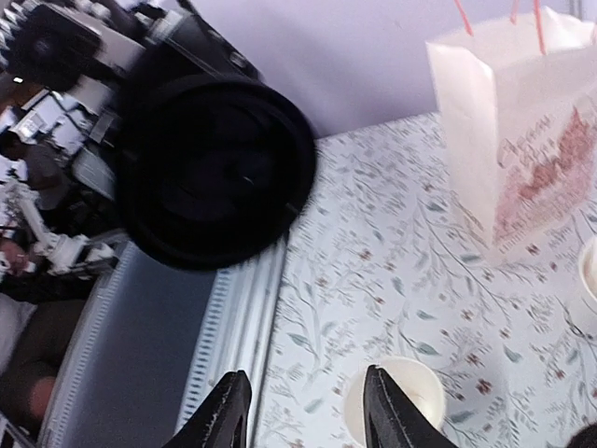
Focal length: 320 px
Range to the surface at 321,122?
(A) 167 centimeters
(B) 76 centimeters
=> B
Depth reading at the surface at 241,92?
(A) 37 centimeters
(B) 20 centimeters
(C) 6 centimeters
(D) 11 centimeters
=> D
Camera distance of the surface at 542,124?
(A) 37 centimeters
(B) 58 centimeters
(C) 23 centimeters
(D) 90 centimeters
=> C
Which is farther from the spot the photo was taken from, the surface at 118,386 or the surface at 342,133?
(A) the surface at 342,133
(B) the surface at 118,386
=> A
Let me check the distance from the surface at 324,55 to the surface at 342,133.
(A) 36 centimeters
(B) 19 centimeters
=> B
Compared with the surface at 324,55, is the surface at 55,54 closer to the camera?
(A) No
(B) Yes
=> B
